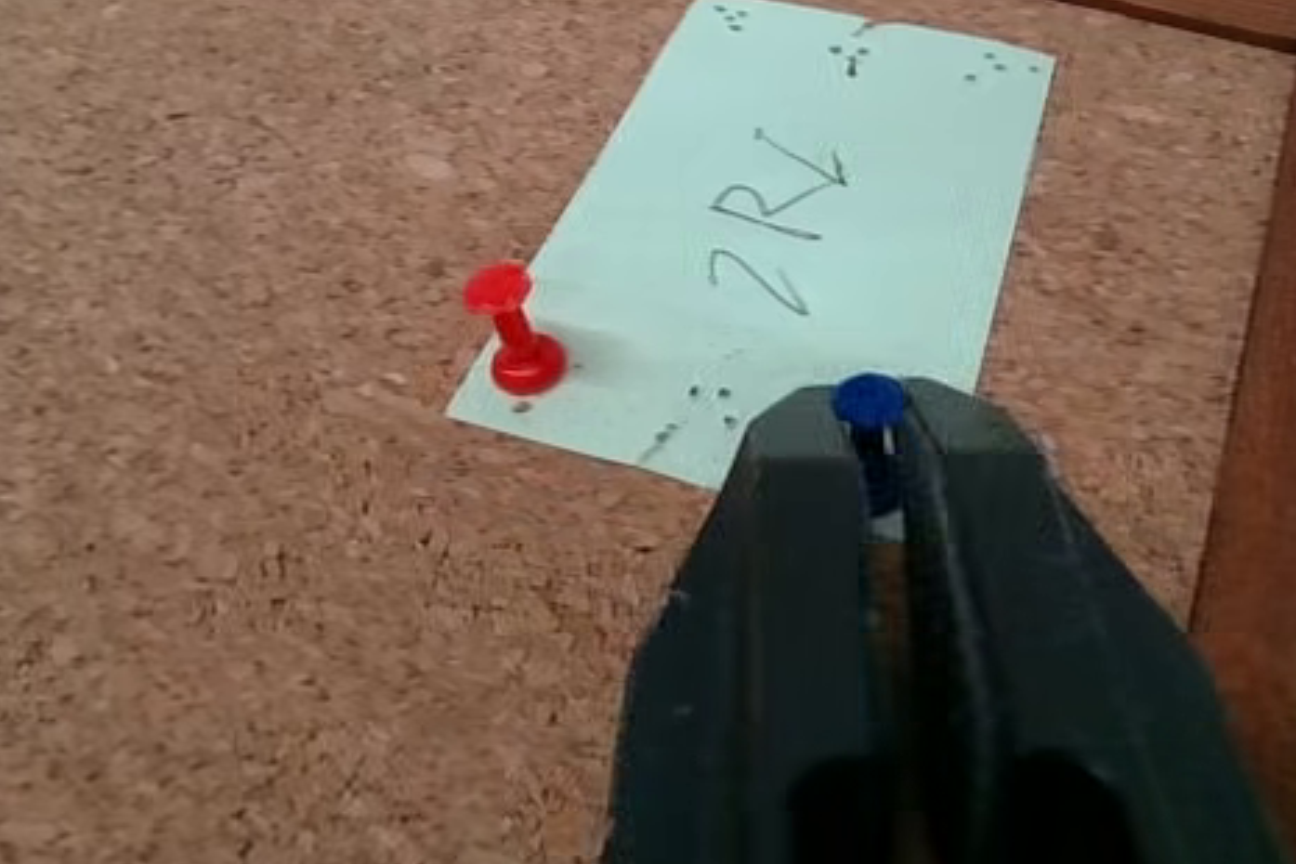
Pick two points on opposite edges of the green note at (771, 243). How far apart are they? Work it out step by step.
Physical size ≈ 5.0 cm
Endpoints: (579, 191), (996, 304)
Apparent size = √((996 - 579)² + (304 - 191)²) = 432 px
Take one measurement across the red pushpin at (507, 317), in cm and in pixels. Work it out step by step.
Physical size ≈ 1.4 cm
Endpoints: (485, 269), (541, 391)
Apparent size = √((541 - 485)² + (391 - 269)²) = 134 px
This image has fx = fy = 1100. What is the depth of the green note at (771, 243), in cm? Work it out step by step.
Depth = focal length × physical size / apparent size = 1100 × 5.0 / 432 = 12.7 cm
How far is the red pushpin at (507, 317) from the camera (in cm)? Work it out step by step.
Depth = focal length × physical size / apparent size = 1100 × 1.4 / 134 = 11.5 cm
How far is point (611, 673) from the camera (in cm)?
9.3
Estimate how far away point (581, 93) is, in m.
0.141
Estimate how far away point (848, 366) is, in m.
0.113
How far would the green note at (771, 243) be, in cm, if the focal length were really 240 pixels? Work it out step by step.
Depth = focal length × physical size / apparent size = 240 × 5.0 / 432 = 2.8 cm
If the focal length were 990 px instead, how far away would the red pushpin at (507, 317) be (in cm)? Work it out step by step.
Depth = focal length × physical size / apparent size = 990 × 1.4 / 134 = 10.3 cm
